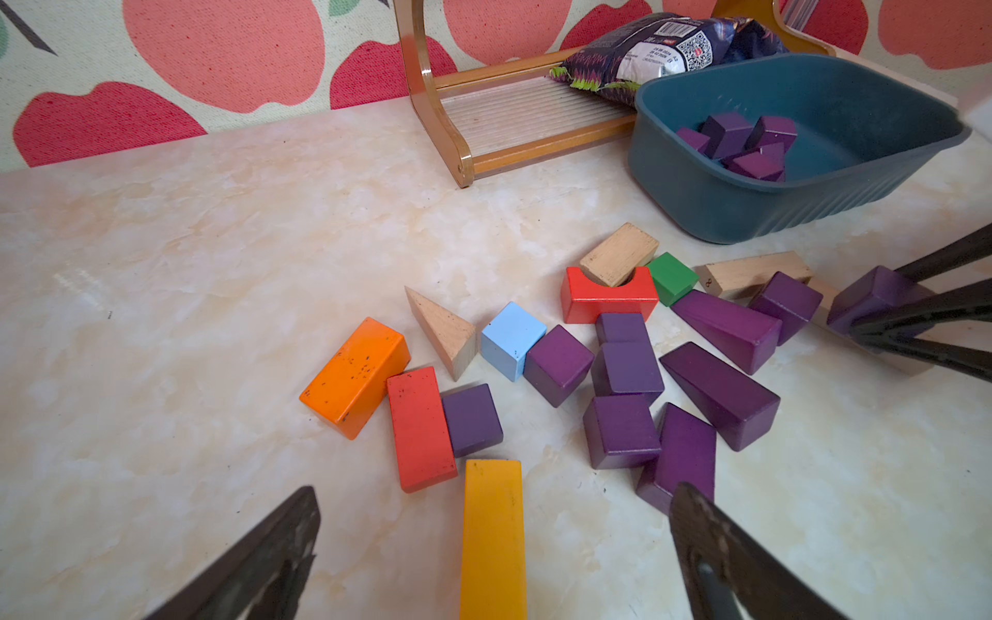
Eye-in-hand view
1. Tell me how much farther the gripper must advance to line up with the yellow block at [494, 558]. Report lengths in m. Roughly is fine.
~0.03 m
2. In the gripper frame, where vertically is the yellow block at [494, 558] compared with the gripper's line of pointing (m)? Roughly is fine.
down: 0.08 m
